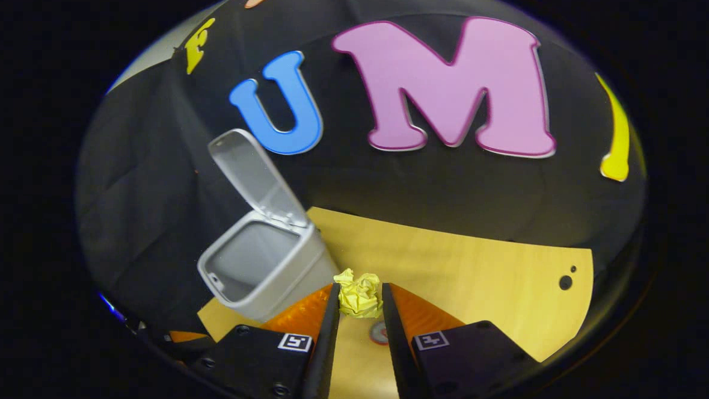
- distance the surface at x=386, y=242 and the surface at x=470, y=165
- 30.6 cm
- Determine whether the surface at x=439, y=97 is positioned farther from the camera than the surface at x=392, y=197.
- No
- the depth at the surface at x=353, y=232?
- 53.9 cm
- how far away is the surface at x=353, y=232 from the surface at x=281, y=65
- 53.3 cm
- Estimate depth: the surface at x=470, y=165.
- 33.0 cm
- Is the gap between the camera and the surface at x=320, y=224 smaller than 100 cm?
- Yes
